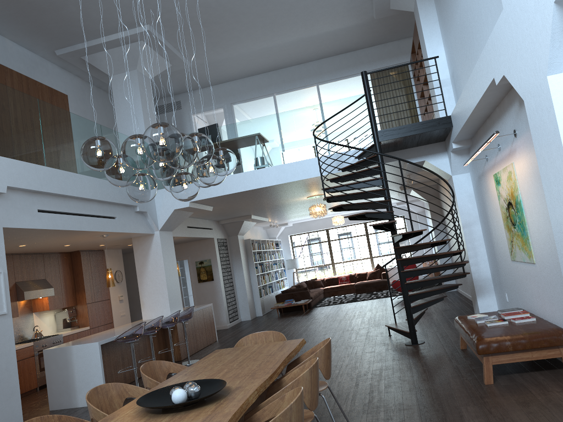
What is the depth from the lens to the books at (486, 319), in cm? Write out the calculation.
Edge pixels: (475, 321), (497, 316)
Actual span across the view ~ 26.6 cm
Span in pixels = sqrt((497 - 475)**2 + (321 - 316)**2) = 23 px
Focal length ~ 490 px
Distance = focal length * actual span / span in pixels = 490 * 26.6 / 23 = 566.7 cm
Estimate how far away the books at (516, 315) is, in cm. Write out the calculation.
Edge pixels: (501, 316), (529, 313)
Actual span across the view ~ 33.4 cm
Span in pixels = sqrt((529 - 501)**2 + (316 - 313)**2) = 28 px
Distance = focal length * actual span / span in pixels = 490 * 33.4 / 28 = 584.5 cm
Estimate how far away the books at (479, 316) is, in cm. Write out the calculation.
Edge pixels: (467, 318), (487, 314)
Actual span across the view ~ 26.2 cm
Span in pixels = sqrt((487 - 467)**2 + (318 - 314)**2) = 20 px
Distance = focal length * actual span / span in pixels = 490 * 26.2 / 20 = 641.9 cm
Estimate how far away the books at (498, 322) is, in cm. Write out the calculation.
Edge pixels: (485, 324), (508, 322)
Actual span across the view ~ 26.4 cm
Span in pixels = sqrt((508 - 485)**2 + (324 - 322)**2) = 23 px
Distance = focal length * actual span / span in pixels = 490 * 26.4 / 23 = 562.4 cm
